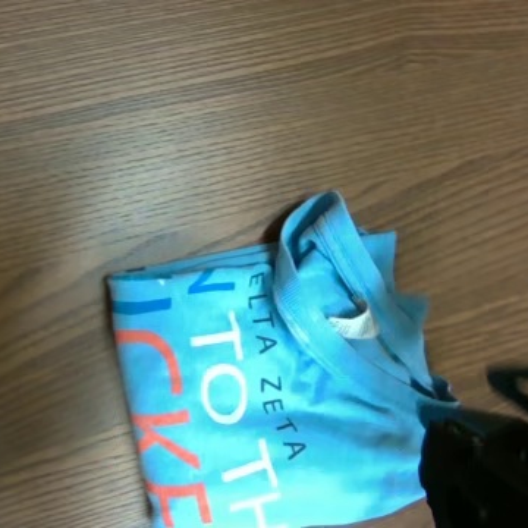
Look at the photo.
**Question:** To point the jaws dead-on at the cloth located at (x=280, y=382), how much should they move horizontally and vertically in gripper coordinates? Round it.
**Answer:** 5 centimetres to the right, then 14 centimetres down

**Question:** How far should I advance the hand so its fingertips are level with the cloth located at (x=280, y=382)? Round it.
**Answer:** 18 centimetres

